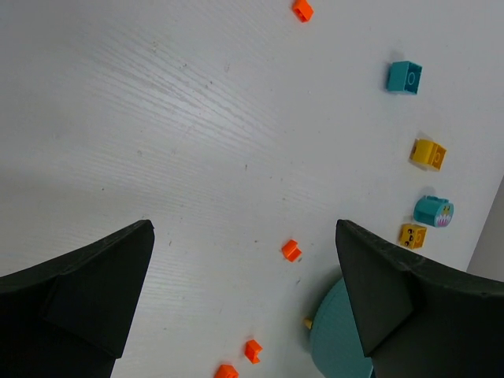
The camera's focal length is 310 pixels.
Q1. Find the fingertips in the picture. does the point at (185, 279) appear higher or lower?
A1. Lower.

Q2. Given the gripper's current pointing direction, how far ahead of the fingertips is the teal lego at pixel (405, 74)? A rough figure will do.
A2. ~23 centimeters.

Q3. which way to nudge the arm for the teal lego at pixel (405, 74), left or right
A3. Right.

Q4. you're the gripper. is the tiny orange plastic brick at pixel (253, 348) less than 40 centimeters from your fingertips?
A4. Yes.

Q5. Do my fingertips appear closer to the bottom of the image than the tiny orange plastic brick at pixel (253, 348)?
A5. No.

